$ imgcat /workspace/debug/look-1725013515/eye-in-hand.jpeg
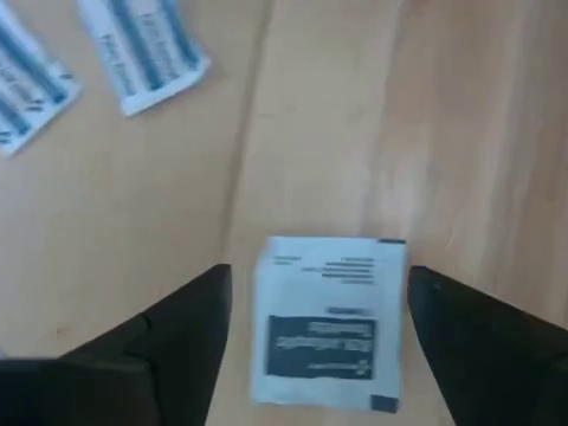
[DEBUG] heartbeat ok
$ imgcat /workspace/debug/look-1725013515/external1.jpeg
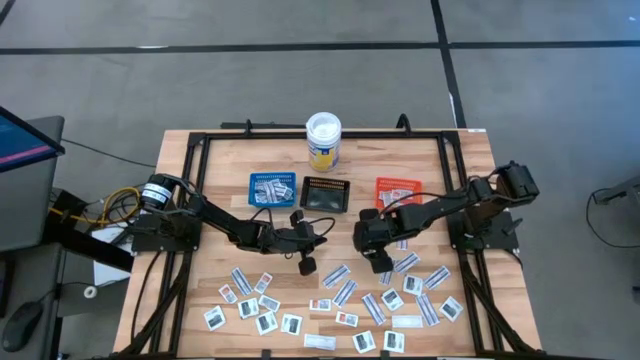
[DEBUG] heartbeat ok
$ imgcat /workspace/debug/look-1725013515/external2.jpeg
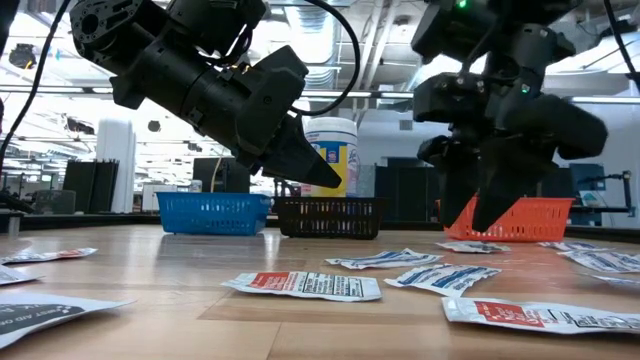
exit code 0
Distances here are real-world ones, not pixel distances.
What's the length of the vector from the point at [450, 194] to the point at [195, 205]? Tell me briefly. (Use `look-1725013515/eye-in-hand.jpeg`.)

About 0.086 metres.

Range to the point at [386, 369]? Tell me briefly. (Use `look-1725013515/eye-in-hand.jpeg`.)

Looks like 0.111 metres.

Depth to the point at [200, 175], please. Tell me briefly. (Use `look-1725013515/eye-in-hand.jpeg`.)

Roughly 0.129 metres from the viewpoint.

